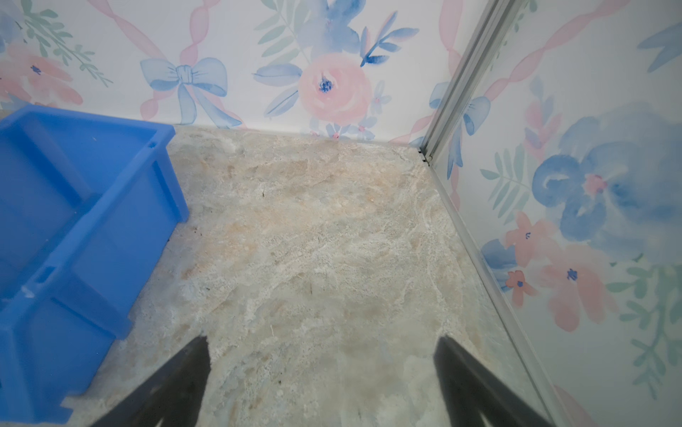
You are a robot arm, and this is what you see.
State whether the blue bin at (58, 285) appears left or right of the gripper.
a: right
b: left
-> b
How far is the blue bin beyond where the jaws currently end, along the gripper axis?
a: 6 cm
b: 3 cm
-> a
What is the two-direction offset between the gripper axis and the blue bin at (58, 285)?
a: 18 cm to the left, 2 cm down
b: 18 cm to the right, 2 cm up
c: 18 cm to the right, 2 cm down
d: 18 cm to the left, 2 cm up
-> a
